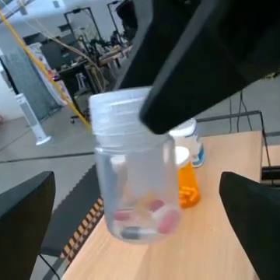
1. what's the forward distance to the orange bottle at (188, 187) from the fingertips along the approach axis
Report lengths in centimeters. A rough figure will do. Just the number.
17
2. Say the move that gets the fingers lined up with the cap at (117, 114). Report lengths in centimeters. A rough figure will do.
left by 1, up by 3
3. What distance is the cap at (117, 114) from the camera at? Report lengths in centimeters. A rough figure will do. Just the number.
10
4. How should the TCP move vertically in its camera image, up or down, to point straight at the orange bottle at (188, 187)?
down
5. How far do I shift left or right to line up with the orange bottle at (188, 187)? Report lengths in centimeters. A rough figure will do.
right by 8
